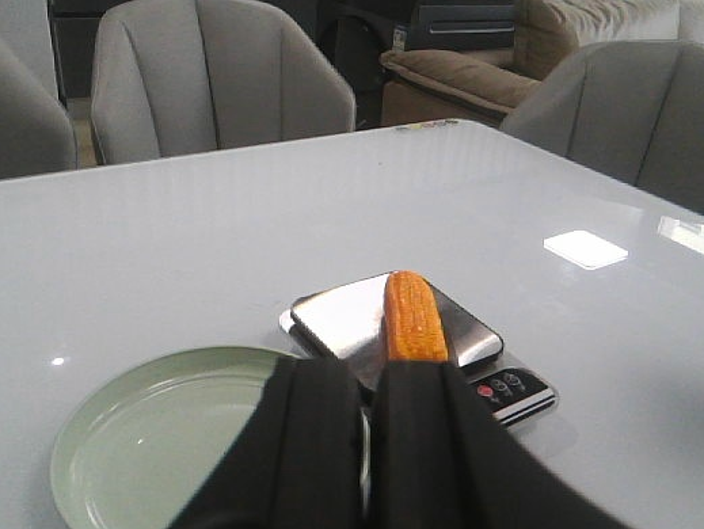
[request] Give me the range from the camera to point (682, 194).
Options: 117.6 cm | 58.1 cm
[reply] 117.6 cm
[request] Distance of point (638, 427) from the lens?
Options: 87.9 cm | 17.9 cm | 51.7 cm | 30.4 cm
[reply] 51.7 cm
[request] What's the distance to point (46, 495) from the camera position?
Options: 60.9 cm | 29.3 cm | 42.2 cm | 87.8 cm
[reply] 42.2 cm
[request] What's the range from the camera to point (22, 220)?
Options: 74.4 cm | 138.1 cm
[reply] 74.4 cm
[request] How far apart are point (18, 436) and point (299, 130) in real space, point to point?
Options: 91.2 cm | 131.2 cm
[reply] 91.2 cm
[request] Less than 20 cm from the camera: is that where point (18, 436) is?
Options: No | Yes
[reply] No
